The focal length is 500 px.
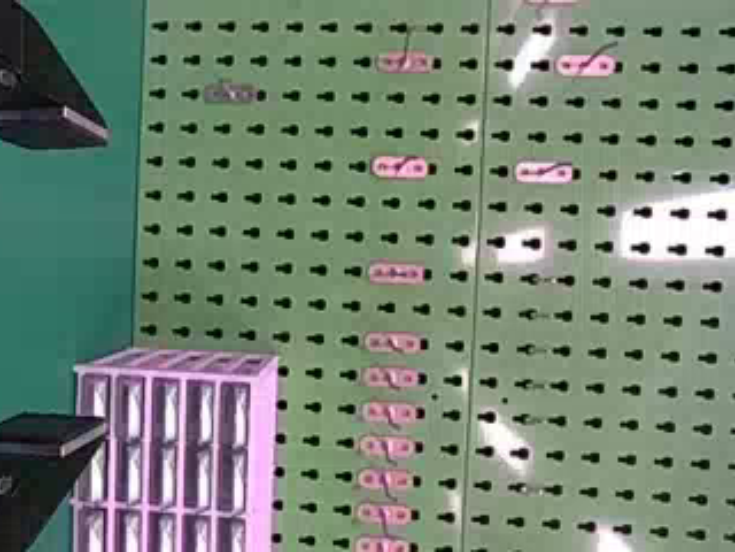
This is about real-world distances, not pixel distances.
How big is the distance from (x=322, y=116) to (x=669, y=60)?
1.586 feet

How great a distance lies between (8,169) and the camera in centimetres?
43.2

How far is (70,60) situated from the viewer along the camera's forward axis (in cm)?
52.1

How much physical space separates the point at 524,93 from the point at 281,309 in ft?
1.504

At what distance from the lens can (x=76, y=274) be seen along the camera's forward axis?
553 millimetres

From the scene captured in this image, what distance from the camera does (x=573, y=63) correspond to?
715mm

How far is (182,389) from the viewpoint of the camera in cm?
55.0

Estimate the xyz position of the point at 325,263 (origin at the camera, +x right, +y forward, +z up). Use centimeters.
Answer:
(-6.3, 71.0, 1.8)

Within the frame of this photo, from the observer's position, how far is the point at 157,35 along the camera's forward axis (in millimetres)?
696

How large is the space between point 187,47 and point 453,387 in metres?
0.622

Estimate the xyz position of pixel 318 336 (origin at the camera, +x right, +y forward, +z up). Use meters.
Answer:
(-0.075, 0.733, -0.091)

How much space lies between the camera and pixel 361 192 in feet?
2.328

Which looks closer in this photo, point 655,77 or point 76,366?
point 76,366

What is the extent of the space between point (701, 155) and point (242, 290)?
667mm

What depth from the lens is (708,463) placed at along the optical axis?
2.420ft

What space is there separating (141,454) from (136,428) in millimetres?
31

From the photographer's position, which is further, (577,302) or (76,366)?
(577,302)

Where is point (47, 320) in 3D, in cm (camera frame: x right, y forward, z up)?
(-34.2, 49.7, -4.8)

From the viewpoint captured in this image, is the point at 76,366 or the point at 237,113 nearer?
the point at 76,366

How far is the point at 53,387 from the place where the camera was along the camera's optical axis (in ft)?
1.684

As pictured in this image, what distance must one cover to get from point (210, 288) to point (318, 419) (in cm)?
24.6
